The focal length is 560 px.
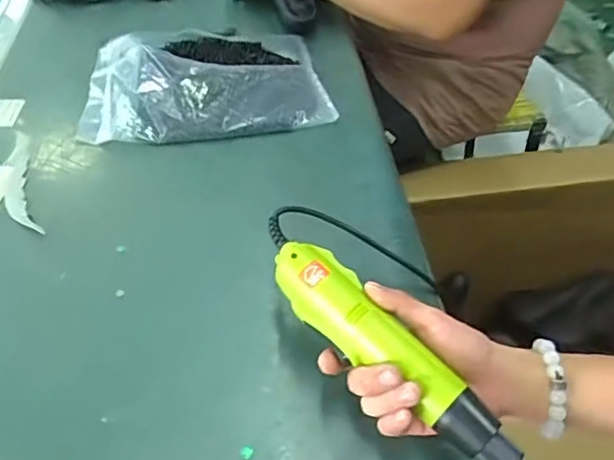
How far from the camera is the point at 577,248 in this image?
42.69 inches

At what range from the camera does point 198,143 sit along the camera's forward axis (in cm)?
66.3

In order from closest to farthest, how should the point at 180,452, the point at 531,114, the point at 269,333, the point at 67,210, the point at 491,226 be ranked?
1. the point at 180,452
2. the point at 269,333
3. the point at 67,210
4. the point at 491,226
5. the point at 531,114

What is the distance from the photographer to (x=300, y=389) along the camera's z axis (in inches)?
17.97

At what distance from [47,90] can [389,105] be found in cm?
61.7

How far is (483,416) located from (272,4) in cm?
73.2

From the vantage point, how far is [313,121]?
69.9cm

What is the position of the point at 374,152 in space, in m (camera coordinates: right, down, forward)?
(0.078, -0.089, 0.651)

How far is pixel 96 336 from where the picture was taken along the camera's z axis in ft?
1.59

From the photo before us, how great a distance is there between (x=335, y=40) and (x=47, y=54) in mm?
502

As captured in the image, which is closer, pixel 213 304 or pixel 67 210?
pixel 213 304

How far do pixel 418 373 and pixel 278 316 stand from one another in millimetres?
153

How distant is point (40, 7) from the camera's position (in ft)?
2.97

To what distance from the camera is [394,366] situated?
39.4 centimetres

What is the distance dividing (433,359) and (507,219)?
0.65 m

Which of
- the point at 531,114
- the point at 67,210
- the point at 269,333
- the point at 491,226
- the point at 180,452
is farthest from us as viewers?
the point at 531,114

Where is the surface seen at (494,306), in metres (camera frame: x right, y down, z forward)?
(0.381, 0.155, 1.145)

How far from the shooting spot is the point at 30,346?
0.47 m

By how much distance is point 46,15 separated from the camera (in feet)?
2.99

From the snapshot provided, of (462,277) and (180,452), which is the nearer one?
(180,452)

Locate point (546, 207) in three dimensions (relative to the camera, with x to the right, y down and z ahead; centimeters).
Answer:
(42.1, -3.9, 99.0)

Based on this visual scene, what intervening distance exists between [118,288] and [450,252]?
0.68m
